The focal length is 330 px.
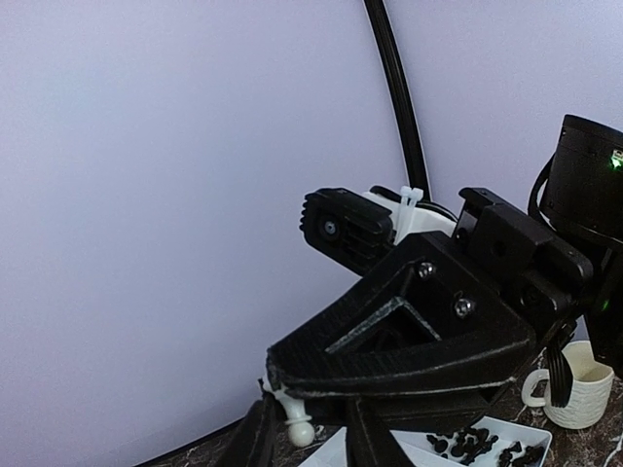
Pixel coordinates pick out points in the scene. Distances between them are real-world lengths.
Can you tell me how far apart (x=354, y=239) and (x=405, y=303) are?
61mm

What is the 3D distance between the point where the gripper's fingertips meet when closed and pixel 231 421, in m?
0.54

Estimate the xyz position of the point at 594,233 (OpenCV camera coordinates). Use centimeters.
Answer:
(14.0, 0.0, 11.8)

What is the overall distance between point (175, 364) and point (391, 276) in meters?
0.47

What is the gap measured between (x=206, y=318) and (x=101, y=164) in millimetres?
281

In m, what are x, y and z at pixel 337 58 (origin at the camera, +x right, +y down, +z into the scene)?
(0.066, -0.340, 0.585)

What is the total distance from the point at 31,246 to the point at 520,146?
0.79m

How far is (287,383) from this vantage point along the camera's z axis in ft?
0.28

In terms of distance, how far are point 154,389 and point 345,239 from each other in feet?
1.48

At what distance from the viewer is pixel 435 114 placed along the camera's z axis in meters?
0.62

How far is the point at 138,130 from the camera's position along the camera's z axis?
16.66 inches

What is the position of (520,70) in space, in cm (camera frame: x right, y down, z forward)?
(36.8, -27.8, 43.6)

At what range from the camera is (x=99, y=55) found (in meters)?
0.38

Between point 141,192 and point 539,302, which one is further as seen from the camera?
point 141,192

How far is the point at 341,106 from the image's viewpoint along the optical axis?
1.962 feet

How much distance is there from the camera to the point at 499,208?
11.1 cm

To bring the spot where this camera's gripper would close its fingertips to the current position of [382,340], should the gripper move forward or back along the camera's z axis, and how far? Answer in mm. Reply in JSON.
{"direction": "forward", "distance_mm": 28}

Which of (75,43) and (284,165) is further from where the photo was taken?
(284,165)

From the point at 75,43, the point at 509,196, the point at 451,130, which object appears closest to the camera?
the point at 75,43

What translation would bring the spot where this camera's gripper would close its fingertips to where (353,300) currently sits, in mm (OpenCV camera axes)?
(15, -32, 18)

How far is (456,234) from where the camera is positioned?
13.2 cm

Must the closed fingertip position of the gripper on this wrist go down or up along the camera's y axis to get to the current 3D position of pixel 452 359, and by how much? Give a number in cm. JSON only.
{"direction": "up", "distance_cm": 1.8}

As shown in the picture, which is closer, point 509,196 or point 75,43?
point 75,43

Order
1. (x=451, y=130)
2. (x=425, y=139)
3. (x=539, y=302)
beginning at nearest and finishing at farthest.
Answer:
(x=539, y=302) → (x=451, y=130) → (x=425, y=139)

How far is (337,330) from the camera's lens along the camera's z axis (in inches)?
3.93

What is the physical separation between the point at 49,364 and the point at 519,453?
25.84 inches

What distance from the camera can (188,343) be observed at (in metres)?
0.48
